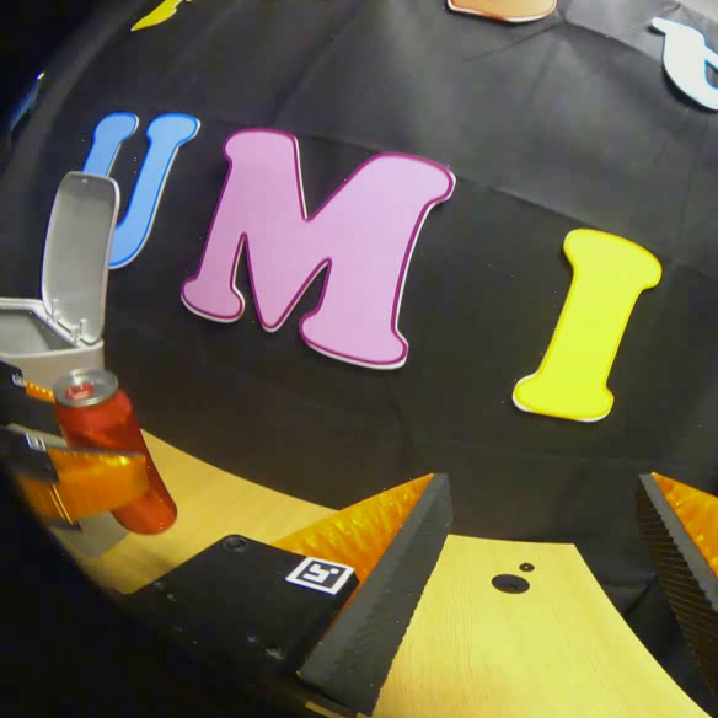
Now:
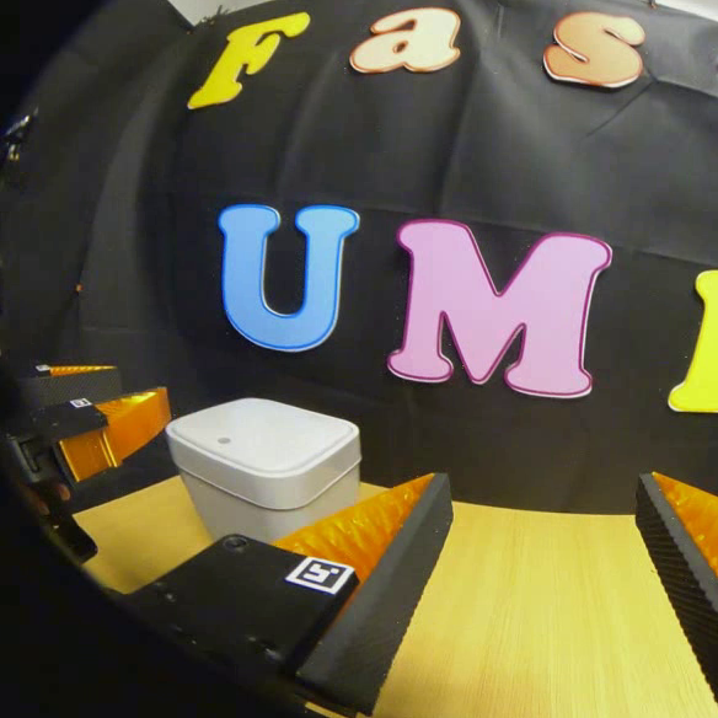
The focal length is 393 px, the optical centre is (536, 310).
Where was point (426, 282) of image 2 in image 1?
[235, 197]
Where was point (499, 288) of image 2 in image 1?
[310, 211]
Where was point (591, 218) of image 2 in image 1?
[443, 143]
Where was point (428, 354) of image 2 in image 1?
[221, 285]
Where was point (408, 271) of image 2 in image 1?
[223, 183]
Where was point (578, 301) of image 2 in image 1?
[401, 240]
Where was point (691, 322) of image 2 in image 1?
[553, 293]
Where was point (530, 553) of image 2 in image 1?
hidden
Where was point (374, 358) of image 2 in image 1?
[174, 285]
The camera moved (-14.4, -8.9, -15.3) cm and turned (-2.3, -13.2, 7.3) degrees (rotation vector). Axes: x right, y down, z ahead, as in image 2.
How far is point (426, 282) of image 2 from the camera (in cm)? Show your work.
Match in image 1: (235, 197)
Lens distortion: too large to triangulate
Estimated depth: about 63.1 cm
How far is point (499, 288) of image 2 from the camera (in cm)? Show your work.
Match in image 1: (310, 211)
Lens distortion: too large to triangulate
Estimated depth: about 64.1 cm
